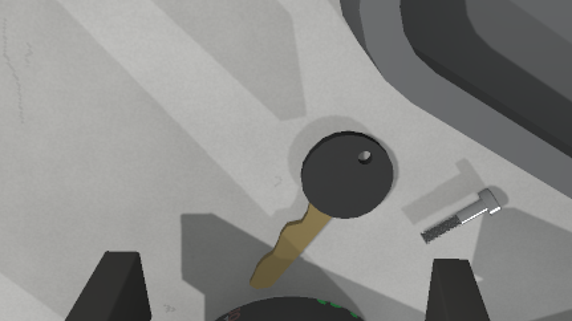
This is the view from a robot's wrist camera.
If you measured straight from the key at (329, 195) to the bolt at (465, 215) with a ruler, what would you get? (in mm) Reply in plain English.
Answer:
From the key at (329, 195) to the bolt at (465, 215) it is 40 mm.
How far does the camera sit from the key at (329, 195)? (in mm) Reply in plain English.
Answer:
The range from the camera to the key at (329, 195) is 160 mm.
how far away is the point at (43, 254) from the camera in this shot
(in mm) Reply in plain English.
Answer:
From the lens, the point at (43, 254) is about 168 mm away.
